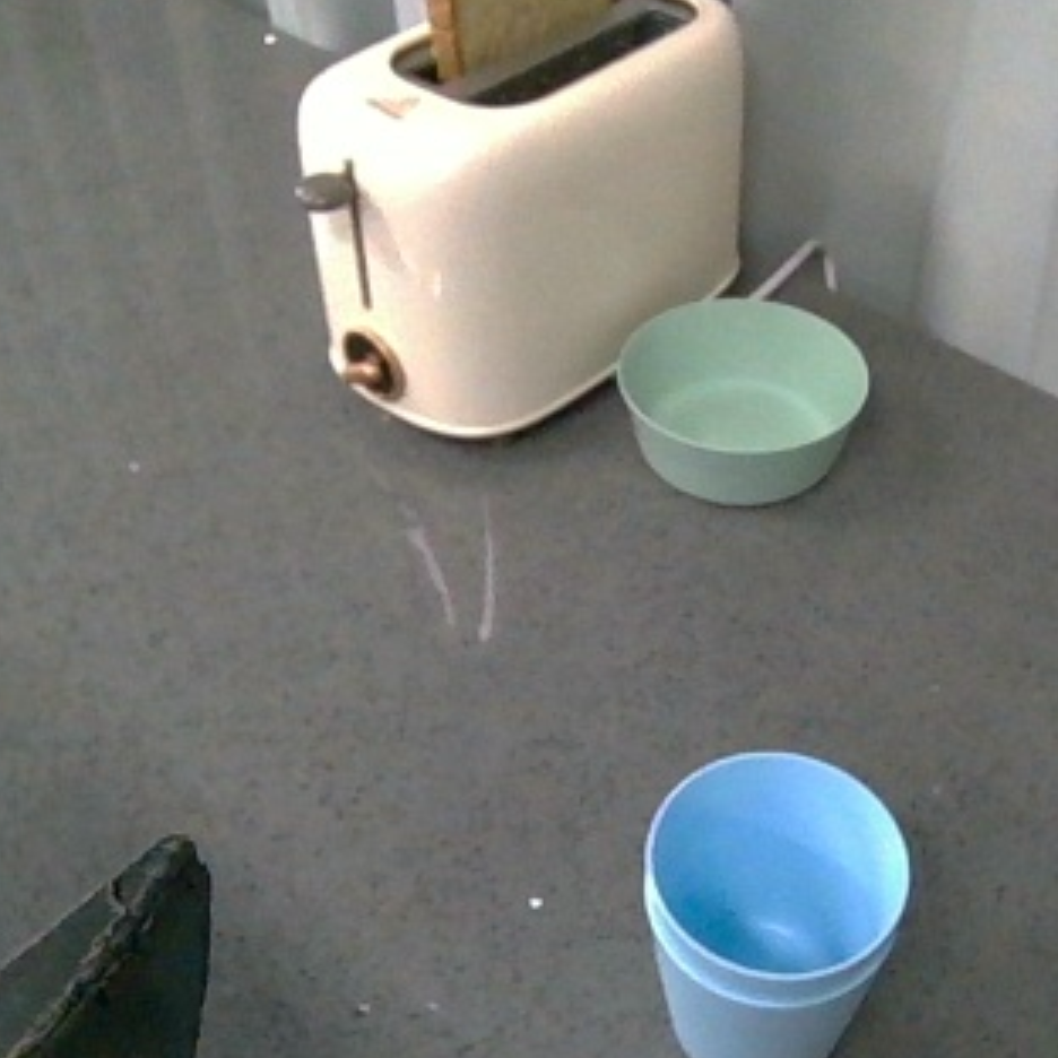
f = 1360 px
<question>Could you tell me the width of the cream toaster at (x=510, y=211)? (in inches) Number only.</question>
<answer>8.7</answer>
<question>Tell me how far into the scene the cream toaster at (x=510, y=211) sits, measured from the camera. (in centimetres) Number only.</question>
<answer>58.4</answer>
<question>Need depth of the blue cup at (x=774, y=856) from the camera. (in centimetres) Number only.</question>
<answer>43.8</answer>
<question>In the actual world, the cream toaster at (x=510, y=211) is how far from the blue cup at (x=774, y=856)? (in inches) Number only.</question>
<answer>12.0</answer>
